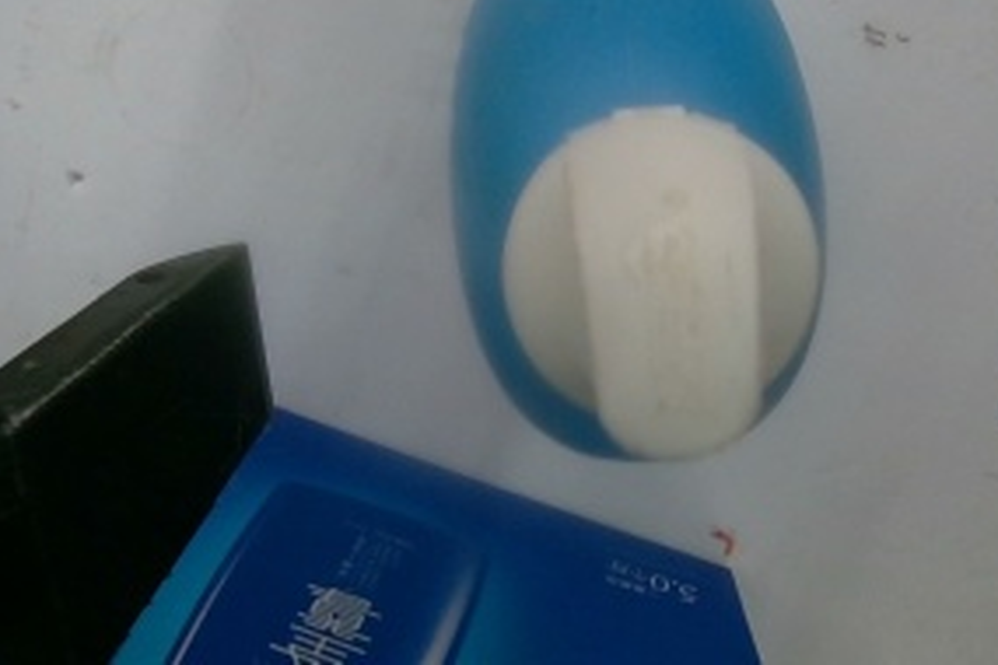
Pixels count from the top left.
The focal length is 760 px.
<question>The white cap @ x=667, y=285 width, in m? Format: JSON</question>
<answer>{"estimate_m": 0.032}</answer>
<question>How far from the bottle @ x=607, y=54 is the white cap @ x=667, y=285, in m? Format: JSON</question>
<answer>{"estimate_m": 0.035}</answer>
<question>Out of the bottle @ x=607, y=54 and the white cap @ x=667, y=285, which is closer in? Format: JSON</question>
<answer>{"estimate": "white cap"}</answer>
